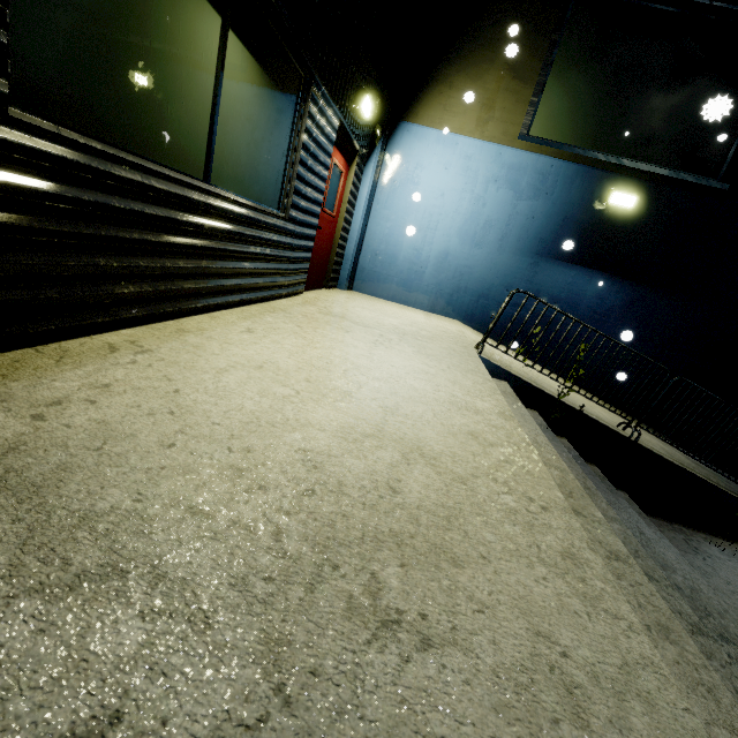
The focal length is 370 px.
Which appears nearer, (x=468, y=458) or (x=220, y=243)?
(x=468, y=458)

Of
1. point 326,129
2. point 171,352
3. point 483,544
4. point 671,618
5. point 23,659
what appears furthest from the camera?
point 326,129

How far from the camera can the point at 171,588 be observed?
0.87 meters

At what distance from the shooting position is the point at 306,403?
6.72 feet

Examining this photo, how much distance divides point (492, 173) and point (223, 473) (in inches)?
318

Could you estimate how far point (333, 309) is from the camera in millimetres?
5281

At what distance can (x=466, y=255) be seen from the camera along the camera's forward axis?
7898 millimetres

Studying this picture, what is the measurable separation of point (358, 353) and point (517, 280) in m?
5.85

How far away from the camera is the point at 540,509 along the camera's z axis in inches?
64.3

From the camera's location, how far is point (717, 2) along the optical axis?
6285mm

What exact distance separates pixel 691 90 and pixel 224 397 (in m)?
9.73

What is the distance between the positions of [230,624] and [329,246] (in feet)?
21.9

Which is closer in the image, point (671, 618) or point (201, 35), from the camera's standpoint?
point (671, 618)

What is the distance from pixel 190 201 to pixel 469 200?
6.42 m

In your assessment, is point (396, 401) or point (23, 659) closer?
point (23, 659)

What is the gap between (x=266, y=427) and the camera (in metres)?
1.69

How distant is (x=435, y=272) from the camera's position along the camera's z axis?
8.09 meters

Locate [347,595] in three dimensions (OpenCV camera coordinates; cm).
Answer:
(-6, 60, 98)

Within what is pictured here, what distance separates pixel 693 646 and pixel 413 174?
806 cm

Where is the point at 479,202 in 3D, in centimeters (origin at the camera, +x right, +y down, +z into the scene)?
(227, -343, 761)

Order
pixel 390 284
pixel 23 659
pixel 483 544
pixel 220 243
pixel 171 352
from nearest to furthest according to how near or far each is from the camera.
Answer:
pixel 23 659 < pixel 483 544 < pixel 171 352 < pixel 220 243 < pixel 390 284

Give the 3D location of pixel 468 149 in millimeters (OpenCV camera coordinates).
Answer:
(1999, -4402, 7395)

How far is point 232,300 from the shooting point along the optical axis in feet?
12.0
